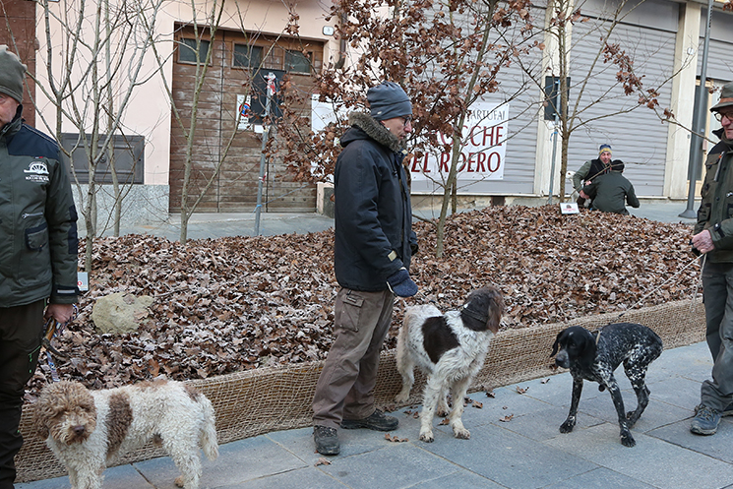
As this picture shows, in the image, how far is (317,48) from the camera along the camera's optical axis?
1555 centimetres

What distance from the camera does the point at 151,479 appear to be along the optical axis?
4.30 metres

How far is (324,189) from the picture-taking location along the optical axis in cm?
1599

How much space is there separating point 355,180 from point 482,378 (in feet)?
7.33

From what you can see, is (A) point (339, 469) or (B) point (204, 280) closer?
(A) point (339, 469)

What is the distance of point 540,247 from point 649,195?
542 inches

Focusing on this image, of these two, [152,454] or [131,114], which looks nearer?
[152,454]

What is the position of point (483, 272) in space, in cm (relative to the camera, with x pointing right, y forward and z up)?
(123, 862, -29)

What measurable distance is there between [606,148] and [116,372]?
10.0 meters

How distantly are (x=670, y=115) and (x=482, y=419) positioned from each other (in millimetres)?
9159

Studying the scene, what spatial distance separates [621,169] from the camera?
13.2m

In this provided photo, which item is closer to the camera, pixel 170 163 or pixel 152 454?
pixel 152 454

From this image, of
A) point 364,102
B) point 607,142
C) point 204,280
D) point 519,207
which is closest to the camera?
point 204,280

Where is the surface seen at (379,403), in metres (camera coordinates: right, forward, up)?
(0.09, 5.61, -1.10)

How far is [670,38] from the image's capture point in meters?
21.9

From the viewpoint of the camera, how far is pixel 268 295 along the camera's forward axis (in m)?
6.98

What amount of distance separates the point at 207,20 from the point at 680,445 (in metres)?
8.90

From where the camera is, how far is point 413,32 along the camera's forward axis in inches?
349

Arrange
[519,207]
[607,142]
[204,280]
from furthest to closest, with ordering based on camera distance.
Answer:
[607,142], [519,207], [204,280]

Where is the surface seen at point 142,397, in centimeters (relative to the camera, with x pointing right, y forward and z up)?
(-109, 390, -74)

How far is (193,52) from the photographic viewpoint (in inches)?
557

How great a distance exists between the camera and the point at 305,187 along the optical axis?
626 inches

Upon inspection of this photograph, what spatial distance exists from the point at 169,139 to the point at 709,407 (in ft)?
36.1
